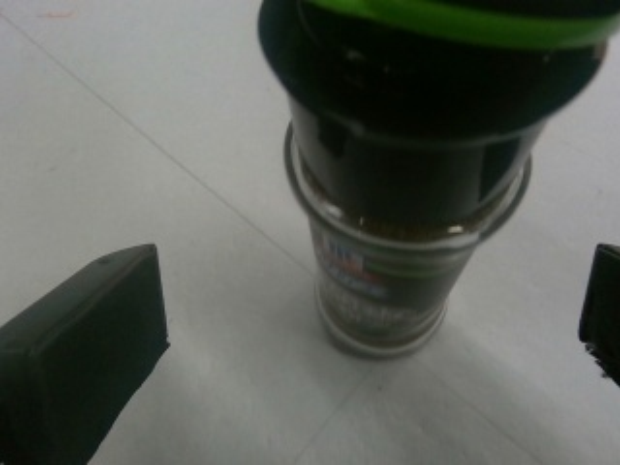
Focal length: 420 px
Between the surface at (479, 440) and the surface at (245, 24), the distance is 21cm.
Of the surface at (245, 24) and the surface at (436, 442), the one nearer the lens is the surface at (436, 442).
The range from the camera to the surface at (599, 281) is 8cm.
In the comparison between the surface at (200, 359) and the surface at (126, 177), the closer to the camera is the surface at (200, 359).
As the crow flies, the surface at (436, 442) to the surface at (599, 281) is 7cm.
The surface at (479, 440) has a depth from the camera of 12cm.
